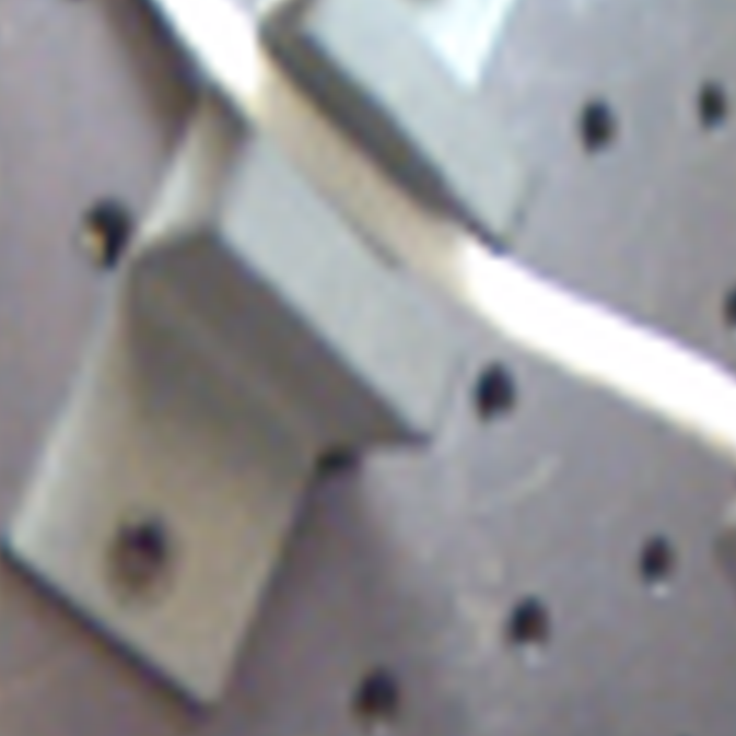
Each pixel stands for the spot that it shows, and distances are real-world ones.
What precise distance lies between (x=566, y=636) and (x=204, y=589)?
55 millimetres

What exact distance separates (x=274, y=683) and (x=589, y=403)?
0.055 m

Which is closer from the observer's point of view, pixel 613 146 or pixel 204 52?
pixel 204 52

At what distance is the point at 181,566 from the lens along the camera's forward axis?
13.7 cm

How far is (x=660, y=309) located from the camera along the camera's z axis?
0.178 meters

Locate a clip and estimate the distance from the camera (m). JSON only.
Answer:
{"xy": [286, 297], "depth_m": 0.117}

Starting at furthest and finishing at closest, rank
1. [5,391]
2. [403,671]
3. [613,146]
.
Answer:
1. [613,146]
2. [403,671]
3. [5,391]

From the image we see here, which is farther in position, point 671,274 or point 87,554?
point 671,274

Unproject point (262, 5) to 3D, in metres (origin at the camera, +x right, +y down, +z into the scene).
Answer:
(-0.013, -0.032, 0.143)

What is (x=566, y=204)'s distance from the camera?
17.0cm

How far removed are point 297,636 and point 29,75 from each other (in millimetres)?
59

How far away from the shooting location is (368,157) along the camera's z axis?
13.1 centimetres

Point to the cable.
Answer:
(636, 368)

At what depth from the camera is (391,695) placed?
157 millimetres

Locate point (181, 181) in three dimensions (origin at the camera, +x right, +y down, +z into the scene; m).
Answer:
(-0.021, -0.016, 0.137)

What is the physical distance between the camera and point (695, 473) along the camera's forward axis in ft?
0.591

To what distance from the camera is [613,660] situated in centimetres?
17.1

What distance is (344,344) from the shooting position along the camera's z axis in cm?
12.0
